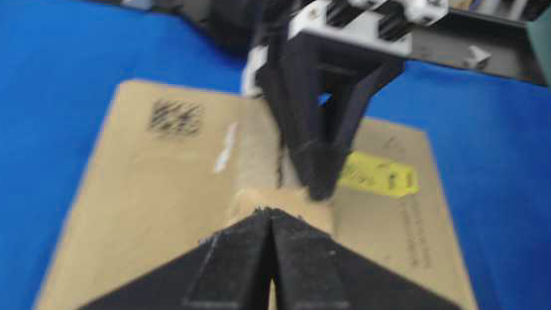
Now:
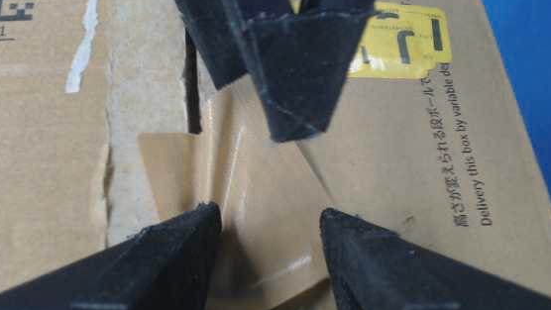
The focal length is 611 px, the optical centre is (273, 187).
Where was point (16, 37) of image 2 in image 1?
[189, 142]
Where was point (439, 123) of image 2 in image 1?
[407, 219]
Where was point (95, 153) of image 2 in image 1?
[229, 199]
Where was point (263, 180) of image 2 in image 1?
[315, 223]
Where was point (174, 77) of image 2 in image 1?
[270, 174]
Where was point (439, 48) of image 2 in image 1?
[410, 186]
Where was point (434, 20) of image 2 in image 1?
[409, 172]
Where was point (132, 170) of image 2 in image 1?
[247, 210]
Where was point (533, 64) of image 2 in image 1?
[475, 233]
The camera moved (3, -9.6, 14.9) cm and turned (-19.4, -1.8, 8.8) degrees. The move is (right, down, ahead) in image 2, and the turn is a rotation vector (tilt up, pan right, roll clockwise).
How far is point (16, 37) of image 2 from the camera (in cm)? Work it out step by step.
Same point in image 1: (189, 142)
Lens distortion: small
With the camera's turn undone = (189, 142) rotated by (19.4, 1.8, -8.8) degrees = (179, -65)
Parallax in x = 179 - 16 = 163 px
Pixels from centre = 179 - 273 = -94 px
Depth = (focal length * move right - pixels from centre * move ahead) / parallax = (611 * 3 - (-94) * 14.9) / 163 = (1833 - (-1400.6)) / 163 = 3233.6 / 163 = 19.8 cm
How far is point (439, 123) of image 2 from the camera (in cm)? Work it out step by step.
Same point in image 1: (407, 219)
Lens distortion: small
With the camera's turn undone = (407, 219) rotated by (19.4, 1.8, -8.8) degrees = (421, -17)
Parallax in y = -17 - 123 = -140 px
Pixels from centre = -17 - 187 = -204 px
Depth = (focal length * move down - pixels from centre * move ahead) / parallax = (611 * (-9.6) - (-204) * 14.9) / (-140) = (-5865.6 - (-3039.6)) / (-140) = -2826 / (-140) = 20.2 cm
